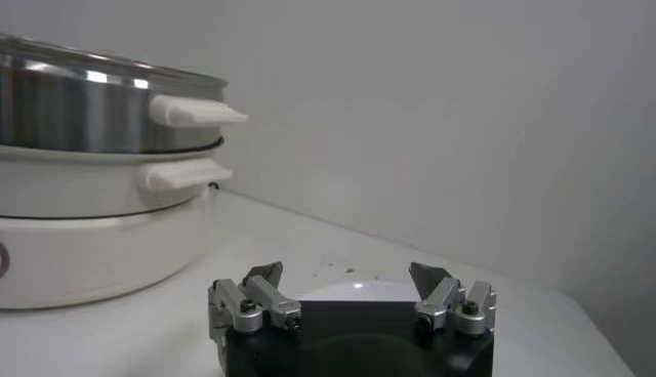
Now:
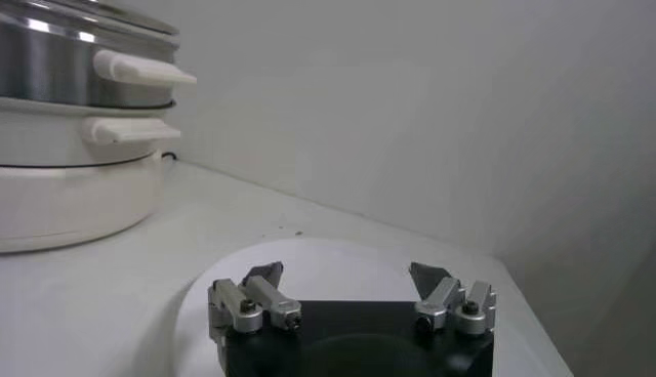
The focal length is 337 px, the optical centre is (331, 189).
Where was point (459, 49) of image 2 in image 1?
[520, 67]
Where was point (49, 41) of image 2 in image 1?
[106, 91]
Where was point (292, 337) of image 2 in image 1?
on the gripper
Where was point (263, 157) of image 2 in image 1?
[308, 186]
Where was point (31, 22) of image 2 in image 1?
[89, 73]
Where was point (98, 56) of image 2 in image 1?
[154, 103]
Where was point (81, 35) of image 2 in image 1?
[136, 82]
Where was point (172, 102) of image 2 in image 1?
[221, 139]
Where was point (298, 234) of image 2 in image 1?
[349, 271]
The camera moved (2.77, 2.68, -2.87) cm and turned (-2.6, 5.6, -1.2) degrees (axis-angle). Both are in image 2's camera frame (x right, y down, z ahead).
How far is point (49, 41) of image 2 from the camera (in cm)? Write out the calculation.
In image 1: (106, 91)
Lens distortion: small
Without the rotation = (106, 91) rotated by (2.6, -5.6, 1.2) degrees = (53, 61)
Disparity in y = 61 - 41 = 20 px
Pixels from centre = 61 - 189 = -128 px
Depth = (focal length * move down - pixels from centre * move ahead) / disparity = (337 * 2.68 - (-128) * (-2.87)) / 20 = (903.16 - 367.36) / 20 = 535.8 / 20 = 26.8 cm
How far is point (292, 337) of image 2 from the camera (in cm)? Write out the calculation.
In image 1: it moves with the camera, so can't triangulate
Depth by eye ≈ 14.0 cm
